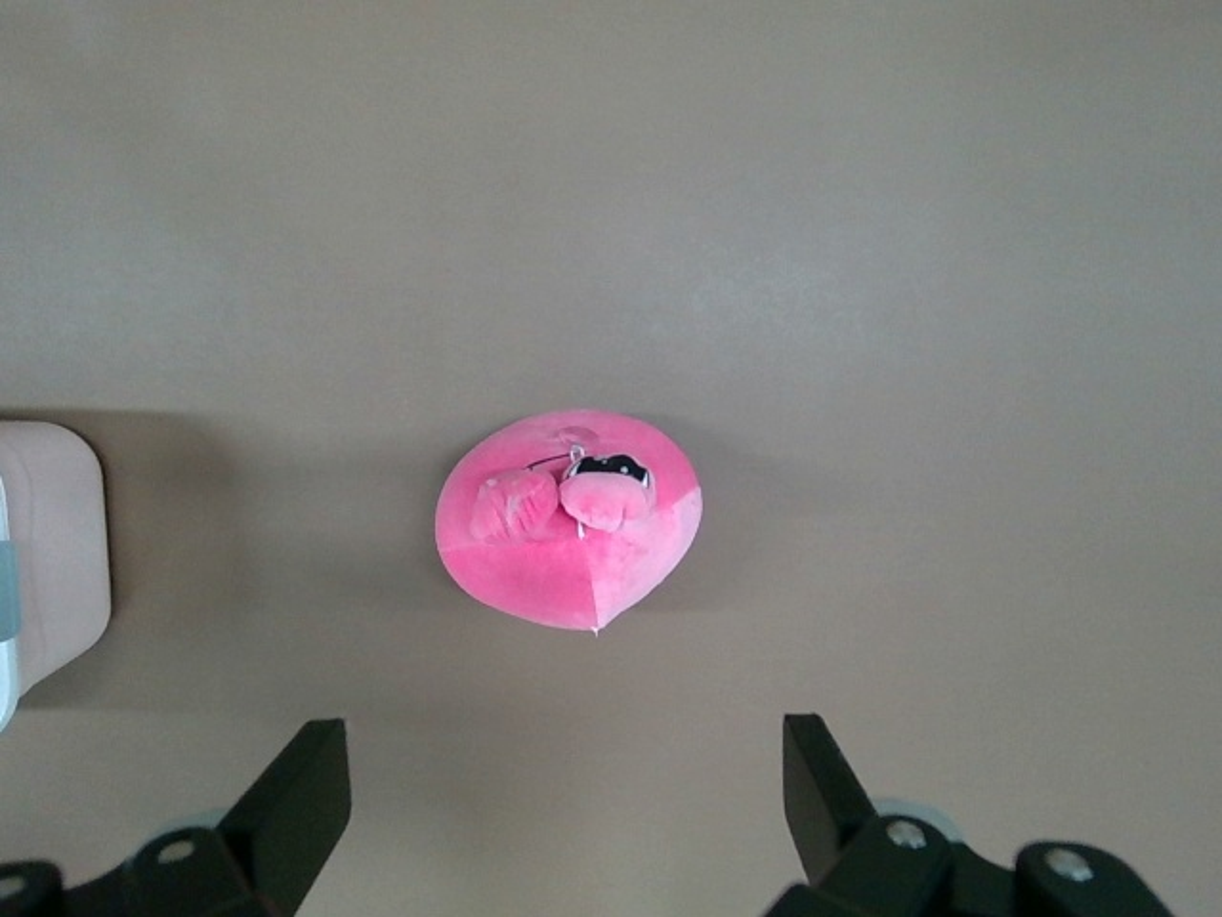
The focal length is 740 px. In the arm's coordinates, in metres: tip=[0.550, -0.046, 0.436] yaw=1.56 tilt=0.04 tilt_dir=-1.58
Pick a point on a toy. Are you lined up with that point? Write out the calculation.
Toy: at (569, 511)
Spot straight below the gripper: (610, 512)
Offset right in the picture ≈ -0.024 m
Offset up in the picture ≈ 0.000 m
Picture right, in the arm's axes = (cos(yaw), sin(yaw)) = (cos(1.56), sin(1.56)) = (0.011, 1.000)
Picture up, in the arm's axes = (-sin(yaw), cos(yaw)) = (-1.000, 0.011)
Move = offset right · picture right + offset up · picture up = -0.024 · (0.011, 1.000) + 0.000 · (-1.000, 0.011) = (0.000, -0.024) m
New position = tip + move = (0.550, -0.046) + (0.000, -0.024) = (0.550, -0.070) m
Distance to move = √(0.000² + (-0.024)²) = 0.024 m
Lined up (within 0.02 m)? 0.024 ≥ 0.02, so no
